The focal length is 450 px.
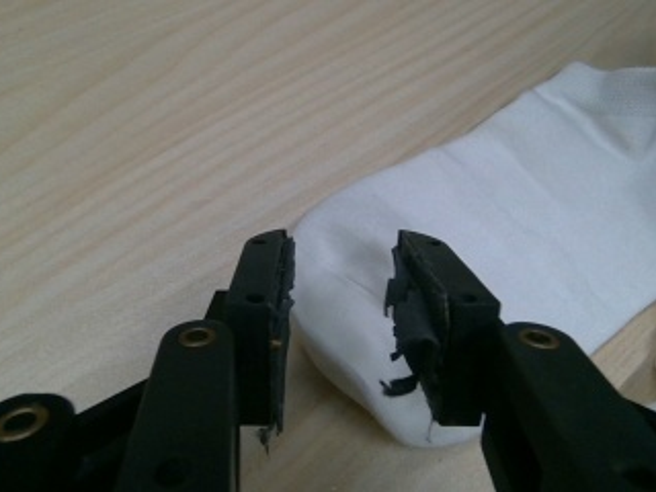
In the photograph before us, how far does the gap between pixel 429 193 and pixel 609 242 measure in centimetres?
6.6

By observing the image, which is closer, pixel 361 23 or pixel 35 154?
pixel 35 154

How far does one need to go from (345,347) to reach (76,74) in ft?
0.473

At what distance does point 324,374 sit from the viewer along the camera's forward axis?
0.119 metres

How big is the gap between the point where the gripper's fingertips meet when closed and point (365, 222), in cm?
1.8

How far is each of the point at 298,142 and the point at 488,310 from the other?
10.4 centimetres

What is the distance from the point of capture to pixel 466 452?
4.67 inches

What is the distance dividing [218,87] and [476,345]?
0.448ft

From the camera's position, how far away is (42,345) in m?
0.117

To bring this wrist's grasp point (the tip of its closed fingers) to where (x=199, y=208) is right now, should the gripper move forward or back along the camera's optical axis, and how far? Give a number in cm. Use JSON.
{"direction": "forward", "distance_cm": 2.8}

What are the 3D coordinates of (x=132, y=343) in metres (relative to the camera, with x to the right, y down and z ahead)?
(-0.054, 0.027, 0.120)

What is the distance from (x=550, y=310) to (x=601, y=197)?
5.3cm

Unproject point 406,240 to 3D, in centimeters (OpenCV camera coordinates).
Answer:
(1.7, -0.1, 9.5)

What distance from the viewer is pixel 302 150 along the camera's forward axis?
157mm

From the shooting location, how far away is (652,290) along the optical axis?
5.84 inches

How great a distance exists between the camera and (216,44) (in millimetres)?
176

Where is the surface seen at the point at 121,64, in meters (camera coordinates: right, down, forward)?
(-0.079, -0.069, 0.165)

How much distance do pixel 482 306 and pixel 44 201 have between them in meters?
0.133

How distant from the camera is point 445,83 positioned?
0.593 feet

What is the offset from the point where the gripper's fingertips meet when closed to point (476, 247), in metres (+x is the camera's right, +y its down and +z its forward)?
(0.041, -0.007, 0.023)

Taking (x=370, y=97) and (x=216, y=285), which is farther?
(x=370, y=97)

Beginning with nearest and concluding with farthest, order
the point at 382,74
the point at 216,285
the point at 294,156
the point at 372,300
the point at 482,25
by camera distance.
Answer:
the point at 372,300, the point at 216,285, the point at 294,156, the point at 382,74, the point at 482,25

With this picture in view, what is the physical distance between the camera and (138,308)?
0.125 m

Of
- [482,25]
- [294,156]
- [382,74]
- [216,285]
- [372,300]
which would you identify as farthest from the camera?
[482,25]

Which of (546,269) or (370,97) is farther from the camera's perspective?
(370,97)

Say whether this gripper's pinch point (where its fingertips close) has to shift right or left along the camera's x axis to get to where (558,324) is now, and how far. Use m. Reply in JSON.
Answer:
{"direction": "right", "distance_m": 0.066}

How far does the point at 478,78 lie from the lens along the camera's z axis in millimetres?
184
